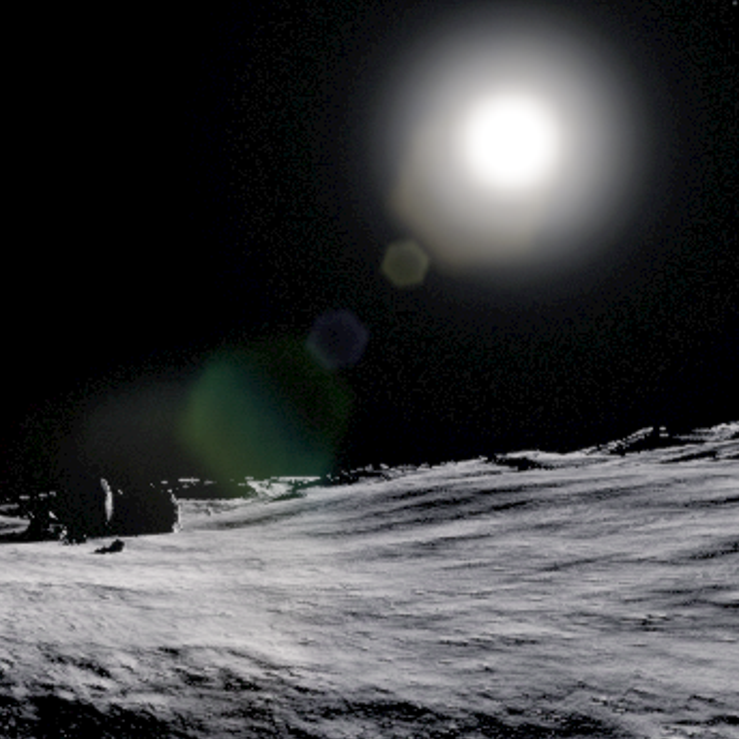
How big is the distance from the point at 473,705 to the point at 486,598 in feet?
51.0

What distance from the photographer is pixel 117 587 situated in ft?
145

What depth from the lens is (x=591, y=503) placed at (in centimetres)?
7789

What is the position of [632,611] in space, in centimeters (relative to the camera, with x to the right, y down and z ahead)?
(1191, 1082, 3223)

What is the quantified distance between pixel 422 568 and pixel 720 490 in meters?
37.8

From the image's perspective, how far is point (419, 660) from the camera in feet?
92.3

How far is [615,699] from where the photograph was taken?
889 inches

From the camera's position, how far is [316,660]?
1138 inches

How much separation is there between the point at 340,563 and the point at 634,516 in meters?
27.6

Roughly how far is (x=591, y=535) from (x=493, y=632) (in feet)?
95.5

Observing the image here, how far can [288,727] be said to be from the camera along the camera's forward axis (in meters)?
22.5

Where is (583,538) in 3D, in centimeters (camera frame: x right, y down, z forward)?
(1723, 1341, 5677)

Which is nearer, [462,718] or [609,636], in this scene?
[462,718]

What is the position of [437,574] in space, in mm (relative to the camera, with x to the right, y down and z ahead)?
(4626, 13725, 48099)

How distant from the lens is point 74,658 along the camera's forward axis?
92.6 ft

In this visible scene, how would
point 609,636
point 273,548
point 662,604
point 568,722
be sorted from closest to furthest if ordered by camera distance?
point 568,722 < point 609,636 < point 662,604 < point 273,548

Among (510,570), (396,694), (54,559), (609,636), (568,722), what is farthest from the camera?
(54,559)

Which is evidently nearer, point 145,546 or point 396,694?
point 396,694

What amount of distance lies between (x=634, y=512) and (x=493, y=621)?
130ft

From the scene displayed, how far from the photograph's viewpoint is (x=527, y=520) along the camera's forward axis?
73287mm

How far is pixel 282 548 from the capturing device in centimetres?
7593

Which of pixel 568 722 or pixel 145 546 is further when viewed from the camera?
pixel 145 546

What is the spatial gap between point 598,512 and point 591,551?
2241 centimetres
